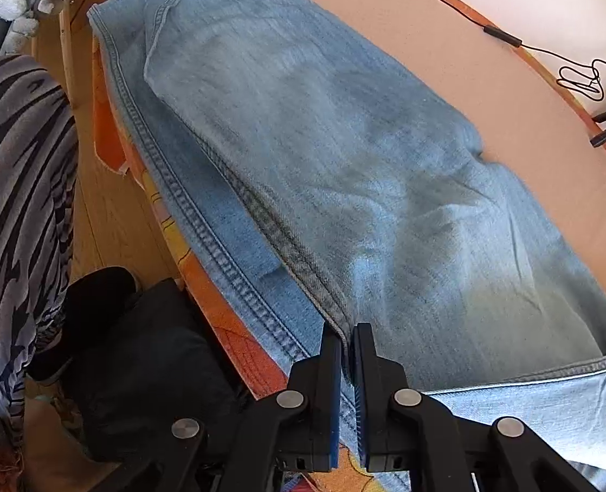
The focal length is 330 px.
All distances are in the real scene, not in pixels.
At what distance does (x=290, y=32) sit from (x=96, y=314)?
1.439ft

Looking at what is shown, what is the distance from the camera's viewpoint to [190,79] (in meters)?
0.22

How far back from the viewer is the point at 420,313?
168mm

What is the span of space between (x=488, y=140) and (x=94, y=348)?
1.756 feet

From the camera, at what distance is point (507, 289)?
19.1 cm

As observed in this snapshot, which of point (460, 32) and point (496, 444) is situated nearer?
point (496, 444)

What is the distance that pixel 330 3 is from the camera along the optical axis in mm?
363

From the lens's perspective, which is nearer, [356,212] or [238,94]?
[356,212]

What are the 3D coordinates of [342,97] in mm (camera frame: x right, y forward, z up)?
(28, 232, 111)

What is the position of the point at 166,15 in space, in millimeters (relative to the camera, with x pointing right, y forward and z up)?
(-147, 260, 231)

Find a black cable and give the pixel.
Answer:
[503,36]

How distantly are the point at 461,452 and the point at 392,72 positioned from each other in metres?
0.31

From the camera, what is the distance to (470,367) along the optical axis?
0.536 ft

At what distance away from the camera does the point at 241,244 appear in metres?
0.18

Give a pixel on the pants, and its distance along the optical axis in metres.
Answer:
(339, 150), 0.204 metres

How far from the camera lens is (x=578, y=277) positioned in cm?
21.7

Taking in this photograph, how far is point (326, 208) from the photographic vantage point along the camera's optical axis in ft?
0.59

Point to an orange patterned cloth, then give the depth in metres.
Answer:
[242,334], 0.162 metres

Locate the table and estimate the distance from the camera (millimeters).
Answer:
[556, 134], 324 millimeters

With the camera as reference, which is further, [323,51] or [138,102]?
[323,51]

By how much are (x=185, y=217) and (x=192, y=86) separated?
0.10 metres
